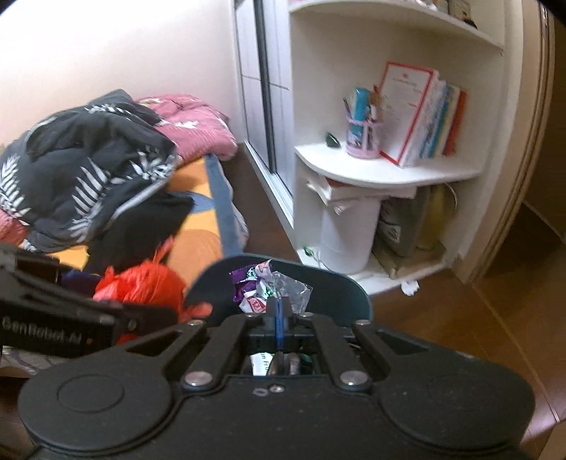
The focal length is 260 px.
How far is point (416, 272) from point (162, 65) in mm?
1786

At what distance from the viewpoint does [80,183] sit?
50.9 centimetres

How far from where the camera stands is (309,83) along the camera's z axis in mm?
619

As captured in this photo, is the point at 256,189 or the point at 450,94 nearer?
the point at 450,94

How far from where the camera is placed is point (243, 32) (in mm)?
1058

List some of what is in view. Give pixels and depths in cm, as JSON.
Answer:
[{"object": "red bag", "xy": [142, 287], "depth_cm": 14.4}]

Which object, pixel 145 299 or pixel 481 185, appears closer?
pixel 145 299

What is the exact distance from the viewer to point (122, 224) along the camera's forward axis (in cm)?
46.1

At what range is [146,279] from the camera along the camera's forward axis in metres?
0.149

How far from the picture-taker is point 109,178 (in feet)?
1.751

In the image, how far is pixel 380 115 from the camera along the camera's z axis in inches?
22.68

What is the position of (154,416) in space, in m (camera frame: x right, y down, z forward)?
(-0.025, 0.035, 0.040)

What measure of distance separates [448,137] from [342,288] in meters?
0.664

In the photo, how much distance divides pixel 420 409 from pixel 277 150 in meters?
1.231

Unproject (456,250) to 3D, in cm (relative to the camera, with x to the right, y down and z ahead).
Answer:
(67.9, 2.9, 85.2)

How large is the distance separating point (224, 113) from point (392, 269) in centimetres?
144.7

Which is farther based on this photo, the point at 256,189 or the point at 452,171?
the point at 256,189

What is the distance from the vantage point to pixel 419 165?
24.99 inches
